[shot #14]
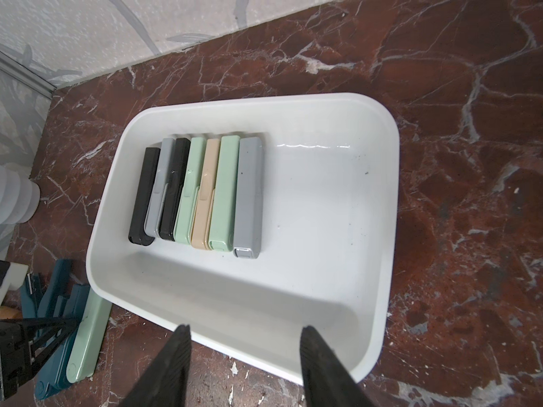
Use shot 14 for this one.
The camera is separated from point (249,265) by 0.292 m.
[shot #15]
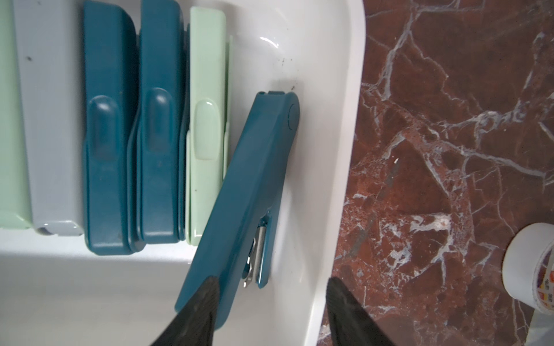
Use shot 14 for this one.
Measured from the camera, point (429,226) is 0.258 m away.
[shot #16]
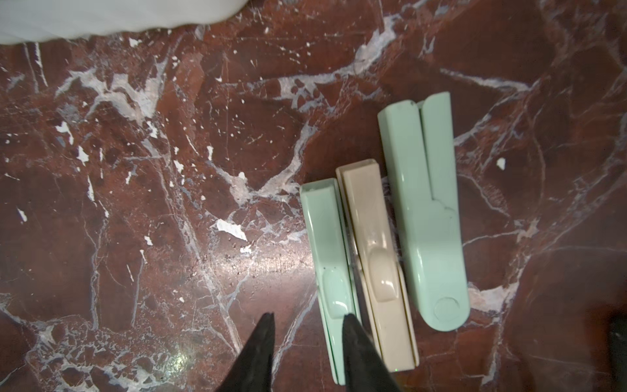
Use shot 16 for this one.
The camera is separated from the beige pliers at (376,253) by 0.140 m.
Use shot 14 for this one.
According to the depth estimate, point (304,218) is 0.287 m from the camera.
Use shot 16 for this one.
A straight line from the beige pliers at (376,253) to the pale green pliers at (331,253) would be 0.029 m long.
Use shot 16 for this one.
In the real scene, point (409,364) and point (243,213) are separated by 0.157 m, point to point.
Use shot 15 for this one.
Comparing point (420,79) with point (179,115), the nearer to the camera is point (179,115).
